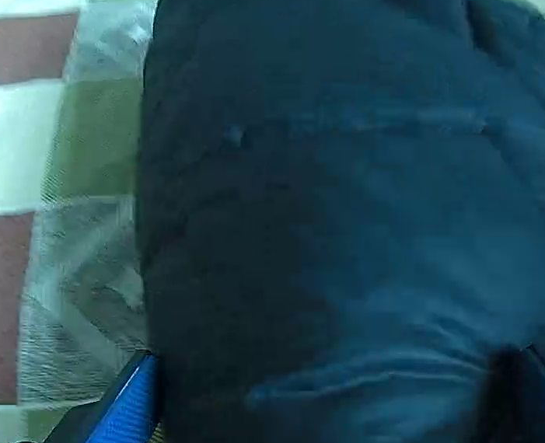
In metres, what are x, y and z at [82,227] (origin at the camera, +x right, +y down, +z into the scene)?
(-0.094, 0.002, 0.222)

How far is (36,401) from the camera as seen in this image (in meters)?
0.162

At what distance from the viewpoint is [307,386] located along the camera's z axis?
3.59 inches

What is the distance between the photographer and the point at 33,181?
23.8cm

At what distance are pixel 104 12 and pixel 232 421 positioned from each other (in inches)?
14.03

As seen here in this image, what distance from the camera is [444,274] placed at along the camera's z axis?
107 millimetres

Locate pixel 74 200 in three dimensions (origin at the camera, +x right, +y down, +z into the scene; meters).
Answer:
(-0.103, -0.011, 0.233)

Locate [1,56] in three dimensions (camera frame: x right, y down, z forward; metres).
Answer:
(-0.208, -0.123, 0.306)

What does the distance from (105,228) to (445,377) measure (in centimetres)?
17.6

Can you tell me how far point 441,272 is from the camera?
10.7cm

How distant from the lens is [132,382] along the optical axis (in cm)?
10.0

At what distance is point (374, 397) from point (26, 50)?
1.132ft

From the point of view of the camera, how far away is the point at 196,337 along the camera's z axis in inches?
4.29

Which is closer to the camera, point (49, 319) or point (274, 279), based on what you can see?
point (274, 279)

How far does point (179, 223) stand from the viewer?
12.7 centimetres

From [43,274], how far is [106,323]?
42mm

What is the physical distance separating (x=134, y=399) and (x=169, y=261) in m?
0.039

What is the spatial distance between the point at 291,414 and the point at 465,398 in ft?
0.132

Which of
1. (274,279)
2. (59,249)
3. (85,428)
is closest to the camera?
(85,428)

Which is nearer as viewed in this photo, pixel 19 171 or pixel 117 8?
pixel 19 171

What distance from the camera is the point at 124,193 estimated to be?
23.8 centimetres

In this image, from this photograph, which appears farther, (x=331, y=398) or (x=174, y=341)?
(x=174, y=341)

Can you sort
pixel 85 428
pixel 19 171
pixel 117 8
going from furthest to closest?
pixel 117 8 > pixel 19 171 > pixel 85 428
